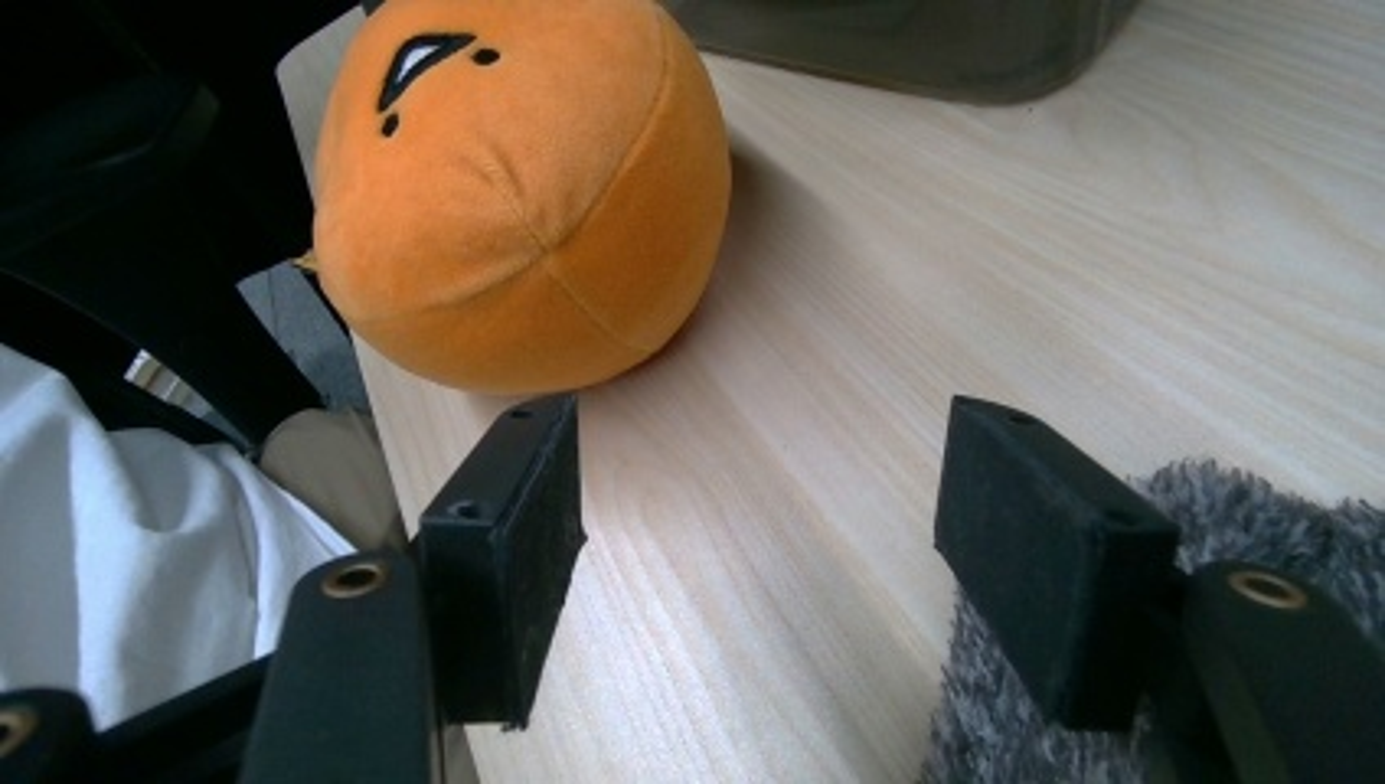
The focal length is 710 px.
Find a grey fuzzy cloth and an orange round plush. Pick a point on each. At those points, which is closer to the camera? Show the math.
Grey fuzzy cloth: pixel (1249, 524), depth ≈ 9.3 cm
Orange round plush: pixel (521, 178), depth ≈ 15.2 cm
Comparison: 9.3 < 15.2
Answer: grey fuzzy cloth
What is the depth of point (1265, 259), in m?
0.175
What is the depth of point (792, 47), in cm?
27.3
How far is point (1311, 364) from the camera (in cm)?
15.8
